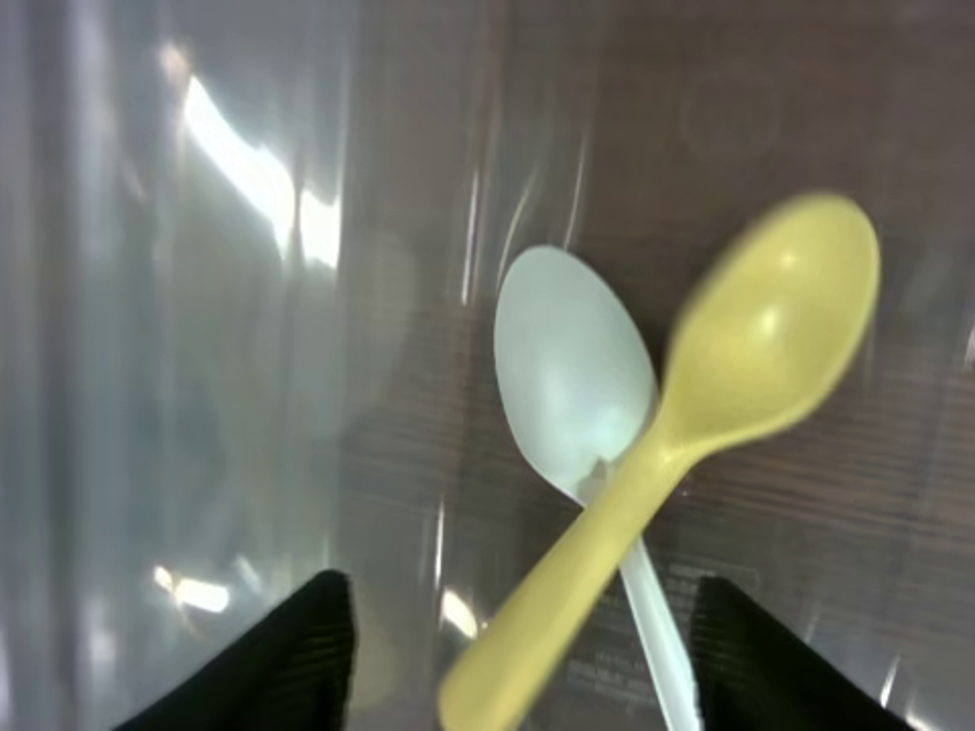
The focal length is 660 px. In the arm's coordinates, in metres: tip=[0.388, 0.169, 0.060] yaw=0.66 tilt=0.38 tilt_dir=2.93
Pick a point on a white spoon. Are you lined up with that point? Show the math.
White spoon: at (575, 372)
Going straight down, the gripper lands at: (587, 479)
Error right in the picture ≈ -0.004 m
Error up in the picture ≈ 0.024 m
Picture right, in the arm's axes = (cos(yaw), sin(yaw)) = (cos(0.66), sin(0.66)) = (0.790, 0.613)
Picture up, in the arm's axes = (-sin(yaw), cos(yaw)) = (-0.613, 0.790)
Move = error right * picture right + error up * picture up = -0.004 * (0.790, 0.613) + 0.024 * (-0.613, 0.790) = (-0.018, 0.017) m
Goal = tip + move = (0.388, 0.169) + (-0.018, 0.017) = (0.370, 0.186) m
Length of the move = sqrt((-0.018)^2 + 0.017^2) = 0.025 m
Lined up (within 0.02 m)? 0.025 >= 0.02, so no
